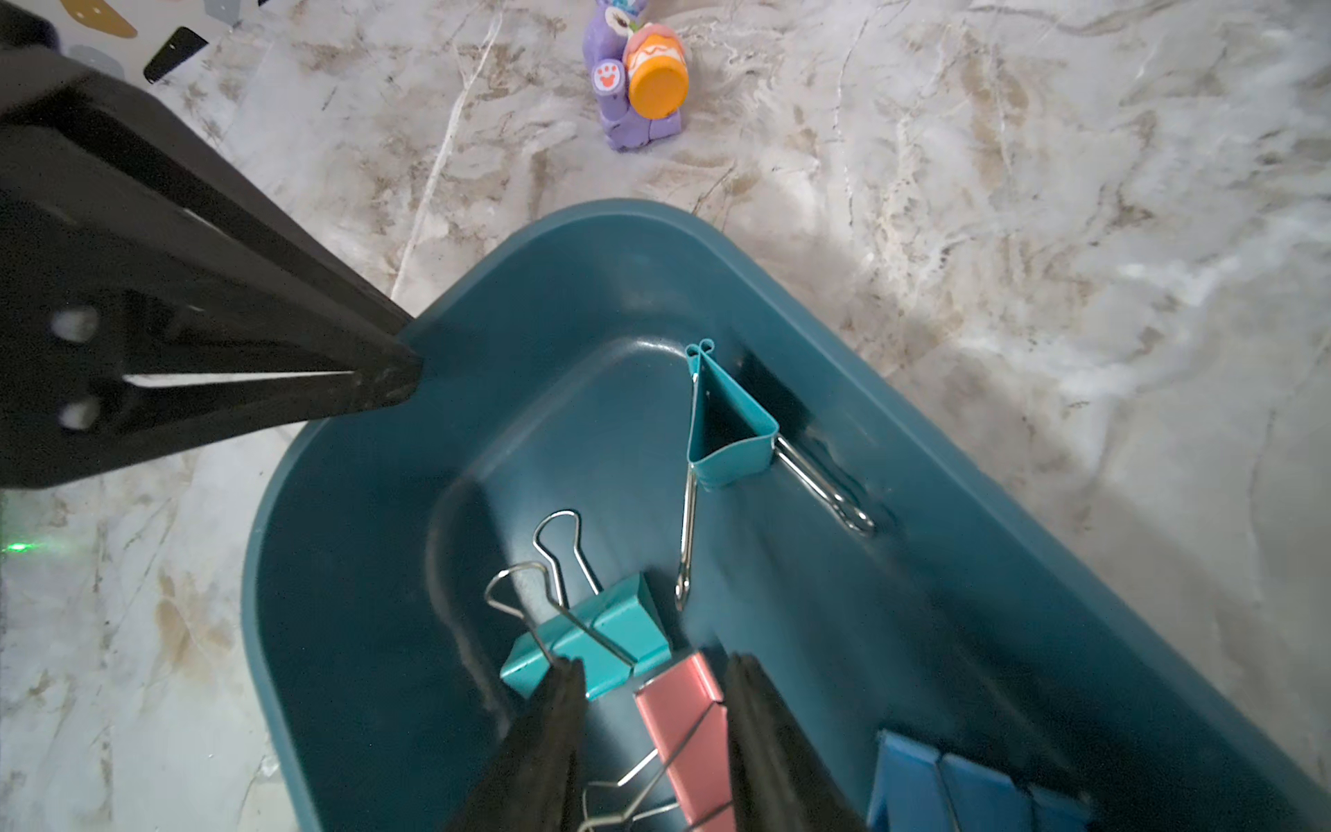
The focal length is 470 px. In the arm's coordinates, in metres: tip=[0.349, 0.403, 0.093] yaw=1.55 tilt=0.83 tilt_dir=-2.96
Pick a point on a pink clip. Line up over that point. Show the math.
Pink clip: pixel (685, 720)
Going straight down, the gripper lands at: (701, 645)
Gap right in the image ≈ -0.004 m
Gap up in the image ≈ -0.018 m
Image right, in the arm's axes = (cos(yaw), sin(yaw)) = (cos(1.55), sin(1.55)) = (0.021, 1.000)
Image up, in the arm's axes = (-sin(yaw), cos(yaw)) = (-1.000, 0.021)
Move = gap right × image right + gap up × image up = -0.004 × (0.021, 1.000) + (-0.018) × (-1.000, 0.021) = (0.018, -0.004) m
New position = tip + move = (0.349, 0.403) + (0.018, -0.004) = (0.367, 0.399) m
Distance to move = √(0.018² + (-0.004)²) = 0.018 m
Lined up before the move (within 0.02 m)? 0.018 < 0.02, so yes
